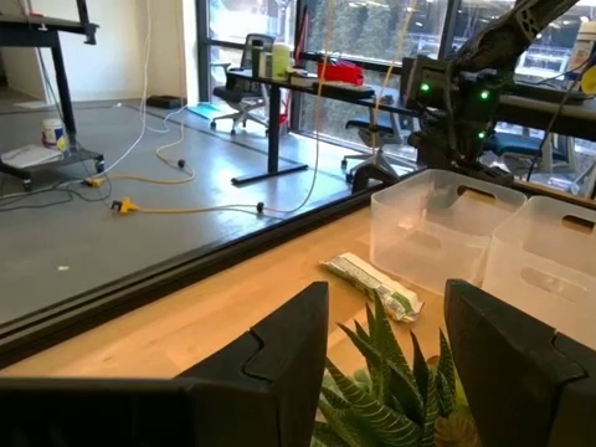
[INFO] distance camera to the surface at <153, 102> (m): 4.52
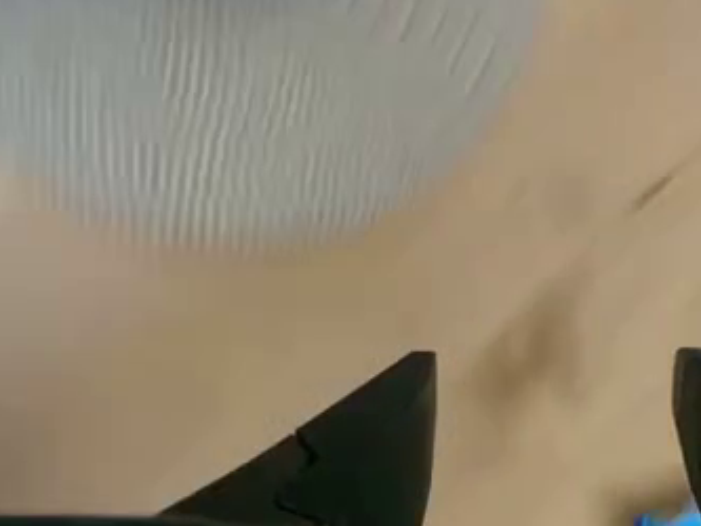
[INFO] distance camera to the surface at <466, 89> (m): 0.24
